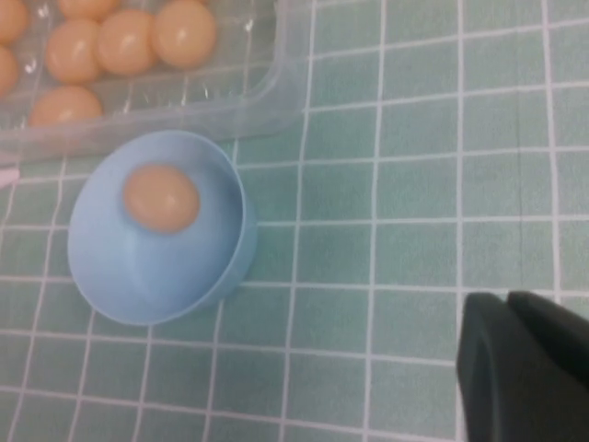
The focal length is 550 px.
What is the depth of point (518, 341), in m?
0.09
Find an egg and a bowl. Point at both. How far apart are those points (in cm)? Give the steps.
Egg: pixel (185, 28), depth ≈ 36.4 cm
Bowl: pixel (142, 276), depth ≈ 37.0 cm
Offset across the image ≈ 16.6 cm
Depth offset = 37.0 - 36.4 = 0.6 cm
Distance = sqrt(offset across the image^2 + depth offset^2) = sqrt(16.6^2 + 0.6^2) = 16.6 cm
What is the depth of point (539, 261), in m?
0.29
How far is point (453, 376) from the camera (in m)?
0.29
